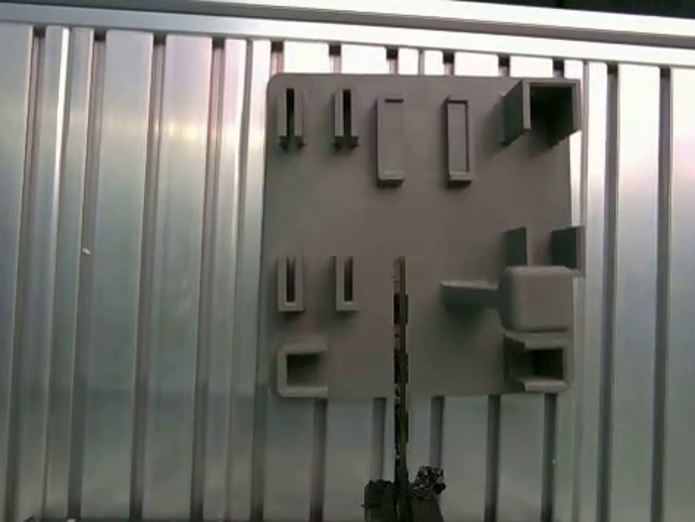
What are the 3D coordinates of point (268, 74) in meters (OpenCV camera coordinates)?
(-0.053, -0.126, 0.395)

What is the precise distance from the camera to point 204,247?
389 mm

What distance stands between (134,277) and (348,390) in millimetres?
160

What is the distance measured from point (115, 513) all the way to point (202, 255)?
0.18 metres

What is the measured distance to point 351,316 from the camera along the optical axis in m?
0.39

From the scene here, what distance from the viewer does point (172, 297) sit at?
387 millimetres

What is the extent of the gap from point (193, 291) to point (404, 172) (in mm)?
160

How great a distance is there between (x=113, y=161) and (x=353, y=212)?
162 mm

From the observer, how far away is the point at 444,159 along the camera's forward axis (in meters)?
0.39

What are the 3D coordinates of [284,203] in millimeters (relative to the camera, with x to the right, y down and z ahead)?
(-42, -38, 387)

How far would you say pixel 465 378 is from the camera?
38.8 centimetres

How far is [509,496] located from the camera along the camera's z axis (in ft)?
1.28

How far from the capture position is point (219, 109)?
39.3 centimetres

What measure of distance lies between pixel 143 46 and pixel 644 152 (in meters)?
0.35

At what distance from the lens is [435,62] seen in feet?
1.31

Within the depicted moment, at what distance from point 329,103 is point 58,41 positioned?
0.607 ft

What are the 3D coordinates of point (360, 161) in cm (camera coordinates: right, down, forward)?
(0.9, -6.7, 38.9)

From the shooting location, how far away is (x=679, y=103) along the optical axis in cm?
40.8
